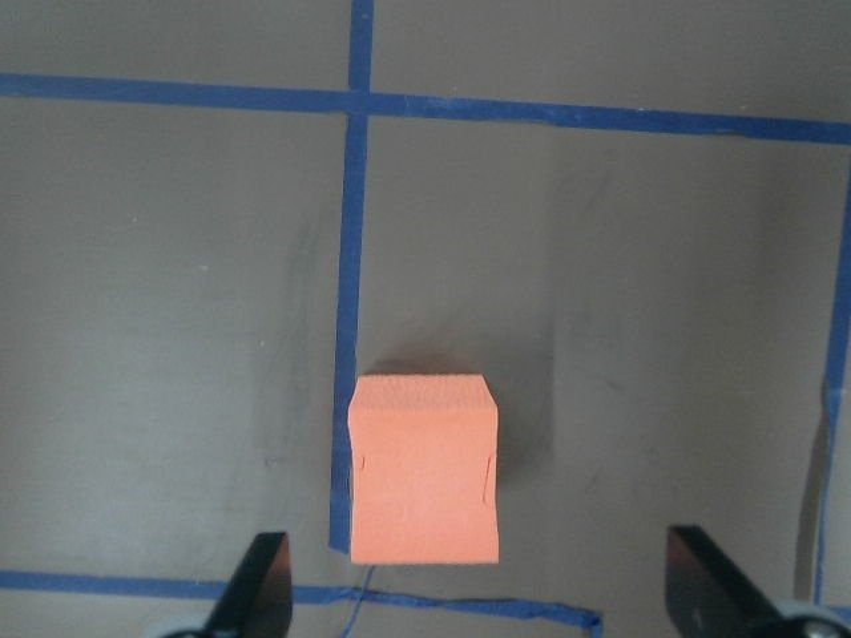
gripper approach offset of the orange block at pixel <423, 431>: 85 mm
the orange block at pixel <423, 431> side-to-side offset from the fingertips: left: 15 mm
